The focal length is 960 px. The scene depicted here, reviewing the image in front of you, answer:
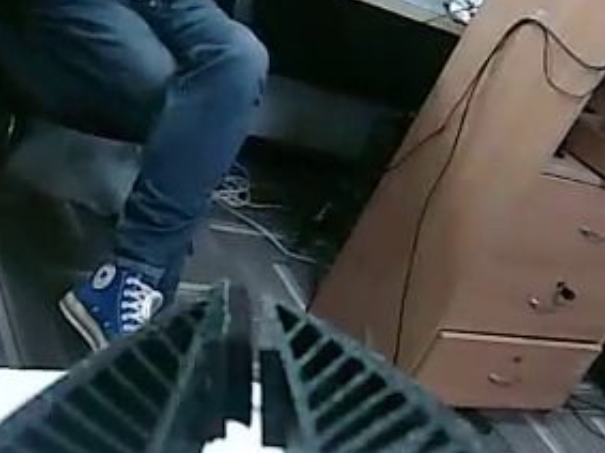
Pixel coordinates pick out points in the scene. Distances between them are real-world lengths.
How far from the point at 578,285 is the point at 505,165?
329 millimetres

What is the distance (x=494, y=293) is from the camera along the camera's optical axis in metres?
1.691

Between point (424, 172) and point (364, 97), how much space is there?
1.659 feet

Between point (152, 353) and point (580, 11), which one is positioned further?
point (580, 11)

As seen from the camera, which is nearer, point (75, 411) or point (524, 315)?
point (75, 411)

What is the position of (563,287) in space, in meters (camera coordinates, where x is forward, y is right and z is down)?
(1.758, 0.473, 0.110)

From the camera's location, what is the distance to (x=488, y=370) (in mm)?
1820

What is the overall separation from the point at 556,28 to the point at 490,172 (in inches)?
10.13

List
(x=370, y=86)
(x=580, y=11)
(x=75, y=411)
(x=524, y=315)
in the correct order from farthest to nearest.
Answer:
1. (x=370, y=86)
2. (x=524, y=315)
3. (x=580, y=11)
4. (x=75, y=411)

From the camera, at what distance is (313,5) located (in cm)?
200.5

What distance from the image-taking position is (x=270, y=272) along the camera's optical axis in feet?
6.700

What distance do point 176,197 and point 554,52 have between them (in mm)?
634

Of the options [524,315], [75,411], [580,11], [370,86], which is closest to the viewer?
[75,411]

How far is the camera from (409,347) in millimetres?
1745

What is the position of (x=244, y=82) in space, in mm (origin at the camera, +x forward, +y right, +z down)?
(1393, -84, -210)

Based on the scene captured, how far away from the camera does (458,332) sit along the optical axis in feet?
5.626

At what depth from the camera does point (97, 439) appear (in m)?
0.101

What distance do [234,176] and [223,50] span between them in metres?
0.937

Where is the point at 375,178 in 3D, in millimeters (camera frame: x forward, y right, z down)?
(2080, 157, -104)

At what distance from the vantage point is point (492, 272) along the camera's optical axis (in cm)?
165.3

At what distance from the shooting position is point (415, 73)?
86.41 inches

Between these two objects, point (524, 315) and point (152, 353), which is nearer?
point (152, 353)

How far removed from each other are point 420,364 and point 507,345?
18.2 centimetres
